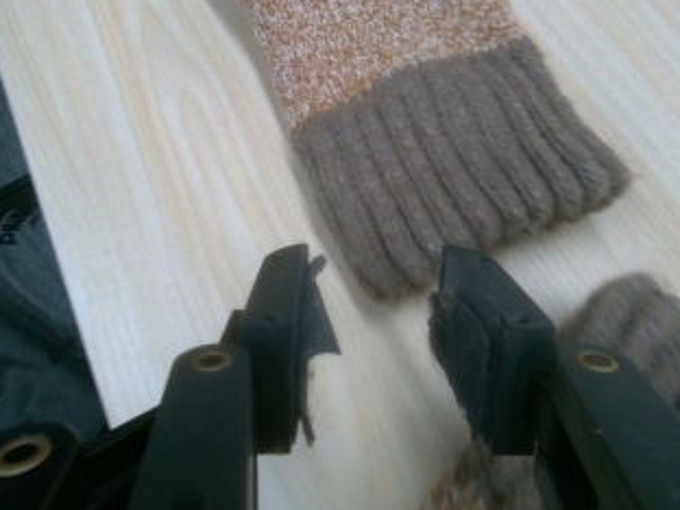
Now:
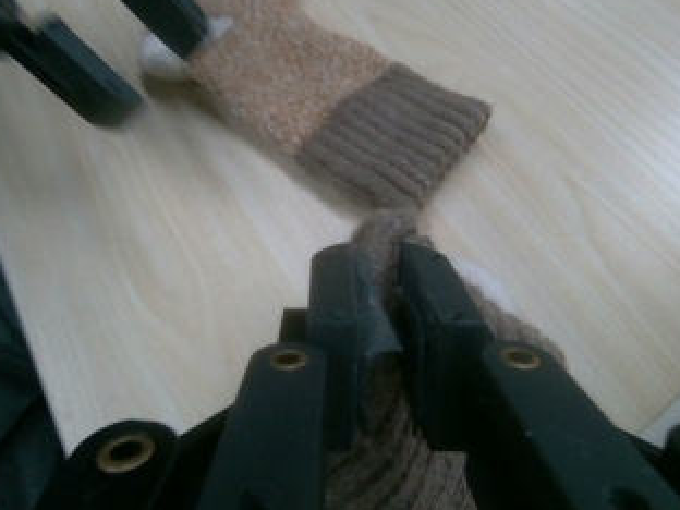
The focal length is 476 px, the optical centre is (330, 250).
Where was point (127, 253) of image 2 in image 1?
[219, 270]
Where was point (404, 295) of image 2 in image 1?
on the gripper
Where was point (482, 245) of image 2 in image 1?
out of view
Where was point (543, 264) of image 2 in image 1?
out of view
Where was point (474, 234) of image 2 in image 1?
out of view
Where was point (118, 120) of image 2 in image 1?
moved
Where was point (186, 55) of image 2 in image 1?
out of view
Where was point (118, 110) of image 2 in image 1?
moved
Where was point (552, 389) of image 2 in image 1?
on the gripper
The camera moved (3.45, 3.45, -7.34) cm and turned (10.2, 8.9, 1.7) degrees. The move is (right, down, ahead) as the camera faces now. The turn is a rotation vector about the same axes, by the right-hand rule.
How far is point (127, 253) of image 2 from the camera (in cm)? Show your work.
Same point in image 1: (219, 270)
Lens distortion: small
With the camera's turn undone = (219, 270) rotated by (-10.2, -8.9, -1.7) degrees = (135, 365)
Parallax in y = 365 - 253 = 112 px
Pixels from centre = 365 - 250 = 115 px
Depth = (focal length * move down - pixels from centre * move ahead) / parallax = (476 * 3.45 - 115 * (-7.34)) / 112 = (1642.2 - (-844.1)) / 112 = 2486.3 / 112 = 22.2 cm
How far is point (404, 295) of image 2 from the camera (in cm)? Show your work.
Same point in image 1: it moves with the camera, so can't triangulate
Depth ≈ 9.5 cm
